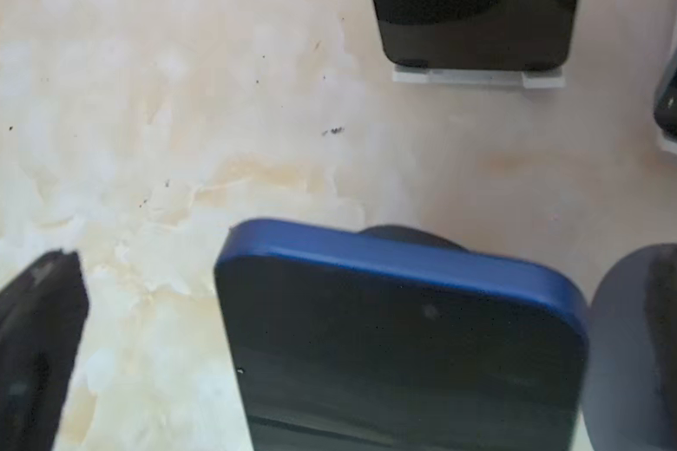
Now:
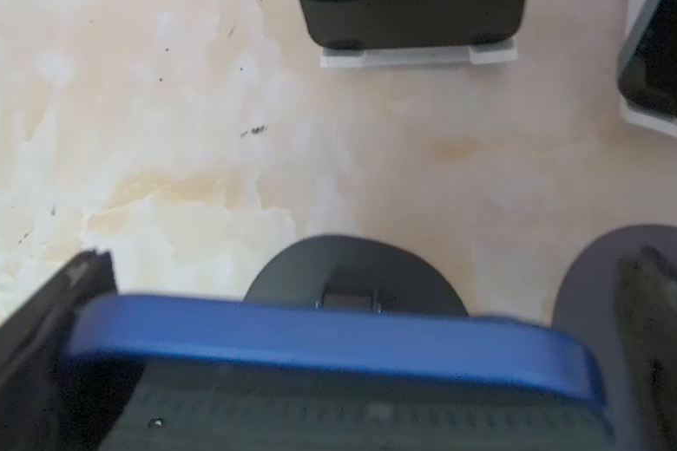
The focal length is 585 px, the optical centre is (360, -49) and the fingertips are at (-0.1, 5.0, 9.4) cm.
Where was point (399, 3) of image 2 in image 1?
[463, 29]
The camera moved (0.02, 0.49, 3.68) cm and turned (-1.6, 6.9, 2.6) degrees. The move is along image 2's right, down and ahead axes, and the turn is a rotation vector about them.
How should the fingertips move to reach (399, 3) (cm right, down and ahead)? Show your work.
Match in image 1: (463, 29)
Lens distortion: small
With the camera's turn undone = (463, 29) rotated by (1.6, -6.9, -2.6) degrees = (394, 8)
Parallax in x = 394 - 399 = -5 px, too small to triangulate
Estimated depth ≈ 18.1 cm
Right of the camera = (x - centre x) × depth / focal length = (399 - 360) × 18.1 / 585 = 1.2 cm
Down from the camera = (y - centre y) × depth / focal length = (3 - (-49)) × 18.1 / 585 = 1.6 cm
From the fingertips = (right, down, depth) - fingertips = (1.2, 1.6, 18.1) - (-0.1, 5.0, 9.4) = (1.3, -3.4, 8.7) cm
Between the fingers? no
